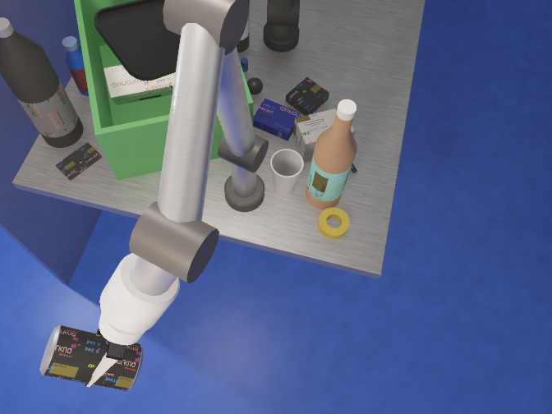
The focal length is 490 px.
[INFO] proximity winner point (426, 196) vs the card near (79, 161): the card near (79, 161)
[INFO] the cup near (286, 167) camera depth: 104.4 cm
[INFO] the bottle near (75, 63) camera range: 106.0 cm
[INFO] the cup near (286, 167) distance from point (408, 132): 126.9 cm
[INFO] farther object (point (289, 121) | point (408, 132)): point (408, 132)
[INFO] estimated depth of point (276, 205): 104.8 cm
